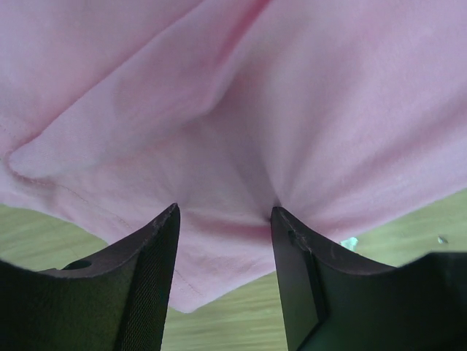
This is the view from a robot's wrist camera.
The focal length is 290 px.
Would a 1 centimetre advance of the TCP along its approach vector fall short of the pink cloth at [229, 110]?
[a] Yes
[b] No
a
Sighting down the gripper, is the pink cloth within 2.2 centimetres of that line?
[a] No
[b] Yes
a
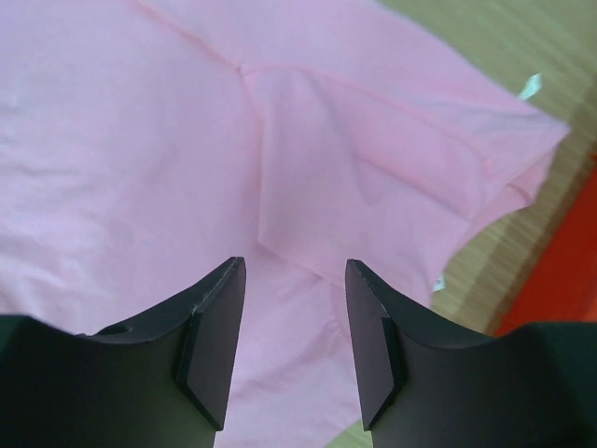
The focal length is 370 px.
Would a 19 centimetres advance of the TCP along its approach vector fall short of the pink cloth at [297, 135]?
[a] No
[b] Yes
a
